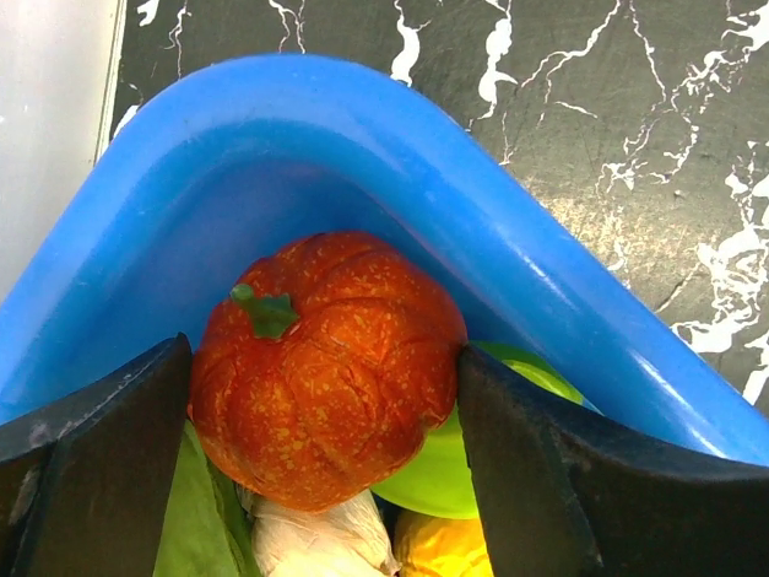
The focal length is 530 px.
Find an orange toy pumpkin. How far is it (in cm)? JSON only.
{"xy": [323, 365], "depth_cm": 11.9}
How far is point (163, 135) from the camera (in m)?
0.10
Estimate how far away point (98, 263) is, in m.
0.11
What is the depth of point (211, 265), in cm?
13.1
